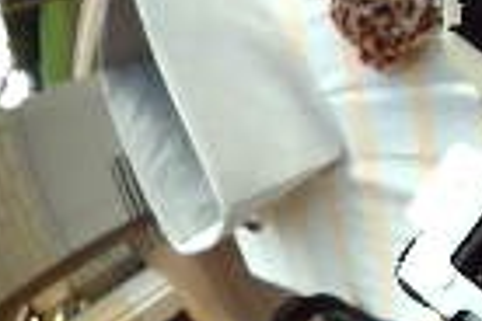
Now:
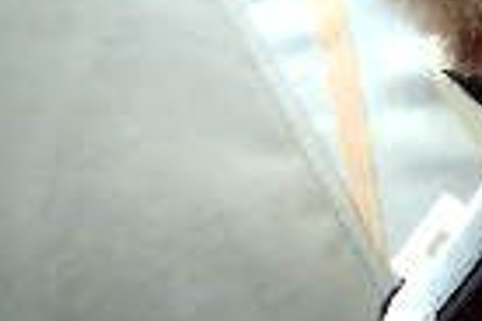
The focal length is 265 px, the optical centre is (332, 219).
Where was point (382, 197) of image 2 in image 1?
[302, 34]
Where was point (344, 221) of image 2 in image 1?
[288, 45]
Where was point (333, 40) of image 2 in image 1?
out of view
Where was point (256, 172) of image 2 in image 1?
[255, 23]
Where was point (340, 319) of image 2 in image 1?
[282, 69]
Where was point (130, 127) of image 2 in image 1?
[216, 3]
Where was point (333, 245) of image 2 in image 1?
[282, 50]
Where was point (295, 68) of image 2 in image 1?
out of view
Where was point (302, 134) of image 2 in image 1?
[273, 17]
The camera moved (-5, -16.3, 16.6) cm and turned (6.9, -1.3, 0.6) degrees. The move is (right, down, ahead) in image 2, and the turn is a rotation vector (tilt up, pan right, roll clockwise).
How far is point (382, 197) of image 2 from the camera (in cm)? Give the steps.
In image 1: (302, 34)
Lens distortion: too large to triangulate
Depth by eye: about 11.2 cm
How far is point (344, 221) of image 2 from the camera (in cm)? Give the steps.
In image 1: (288, 45)
Lens distortion: too large to triangulate
Depth by eye: about 11.9 cm
